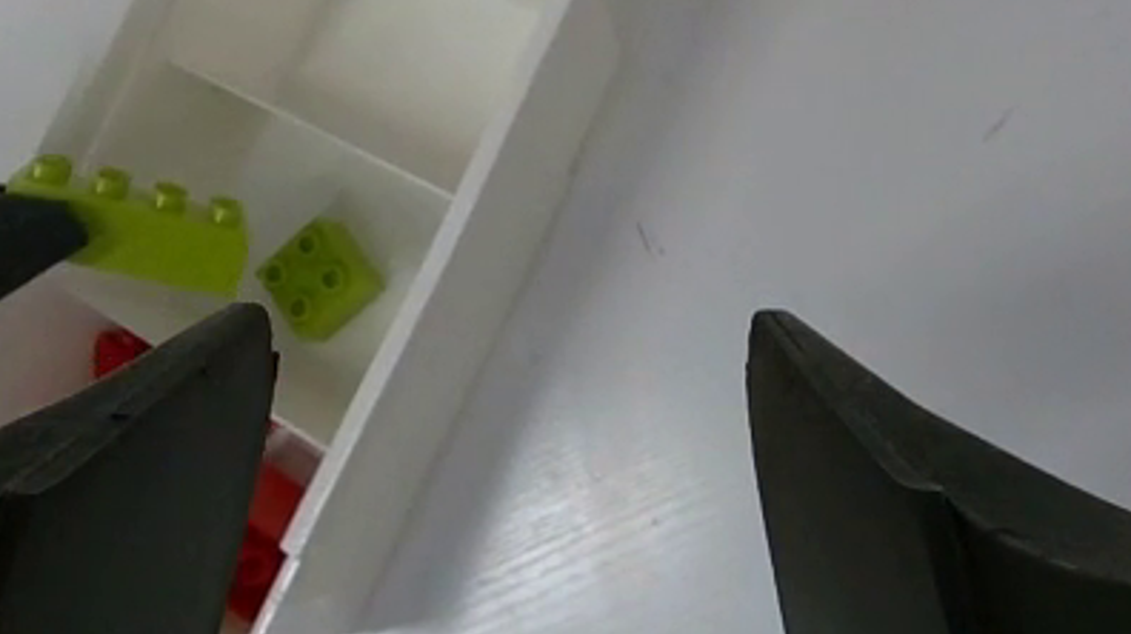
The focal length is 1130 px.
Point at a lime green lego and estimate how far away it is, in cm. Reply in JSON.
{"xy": [324, 278], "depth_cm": 39.6}
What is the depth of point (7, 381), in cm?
37.9
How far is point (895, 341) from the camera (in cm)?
36.2
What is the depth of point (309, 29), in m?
0.440
